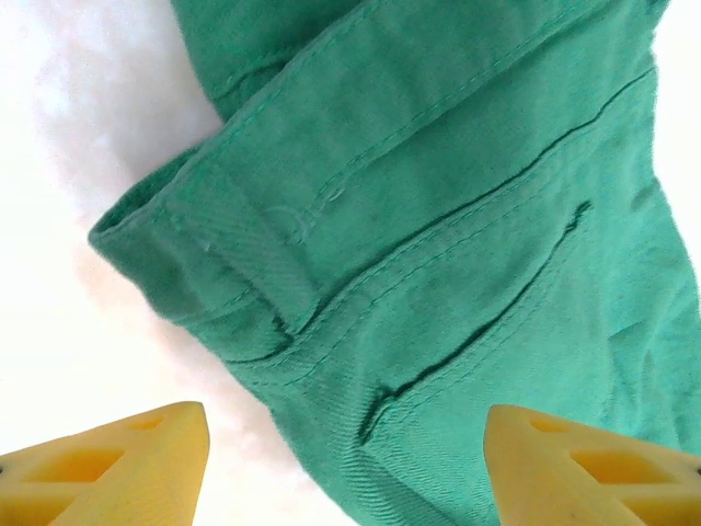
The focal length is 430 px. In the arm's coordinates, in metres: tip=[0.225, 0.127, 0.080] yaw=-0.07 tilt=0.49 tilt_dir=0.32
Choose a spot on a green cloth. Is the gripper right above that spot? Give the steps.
Green cloth: pixel (420, 235)
Spot straight below the gripper: (296, 359)
Error right in the picture ≈ 0.046 m
Error up in the picture ≈ 0.030 m
Picture right, in the arm's axes = (cos(yaw), sin(yaw)) = (cos(-0.07), sin(-0.07)) = (0.998, -0.070)
Picture up, in the arm's axes = (-sin(yaw), cos(yaw)) = (0.070, 0.998)
Move = error right * picture right + error up * picture up = 0.046 * (0.998, -0.070) + 0.030 * (0.070, 0.998) = (0.048, 0.027) m
New position = tip + move = (0.225, 0.127) + (0.048, 0.027) = (0.273, 0.154) m
Distance to move = sqrt(0.048^2 + 0.027^2) = 0.055 m
Lined up (within 0.02 m)? 0.055 >= 0.02, so no
